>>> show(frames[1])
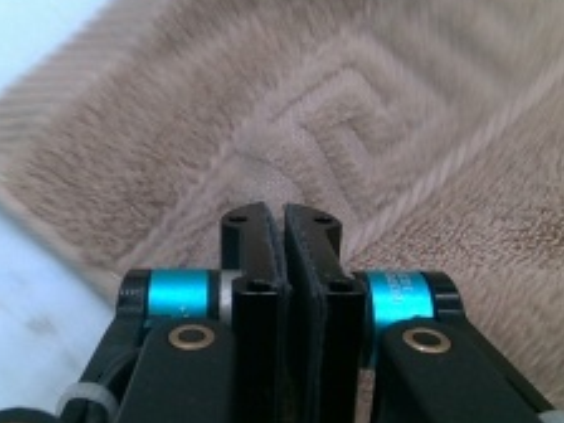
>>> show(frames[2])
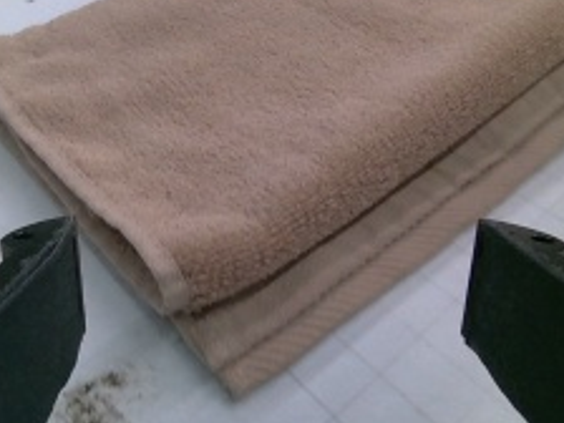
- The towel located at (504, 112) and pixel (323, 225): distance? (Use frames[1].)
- That's roughly 5.8 centimeters.
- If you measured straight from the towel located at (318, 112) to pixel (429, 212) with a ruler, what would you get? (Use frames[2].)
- It's about 5.5 centimeters.
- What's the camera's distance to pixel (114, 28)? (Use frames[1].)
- Estimated at 13.4 centimeters.
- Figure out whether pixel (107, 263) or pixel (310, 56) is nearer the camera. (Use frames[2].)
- Pixel (107, 263) is the nearer one.
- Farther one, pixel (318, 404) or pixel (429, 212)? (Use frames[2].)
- Pixel (429, 212) sits farther back.
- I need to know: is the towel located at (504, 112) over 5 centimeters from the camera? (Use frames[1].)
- yes
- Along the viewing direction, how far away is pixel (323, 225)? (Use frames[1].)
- Approximately 9.6 centimeters.
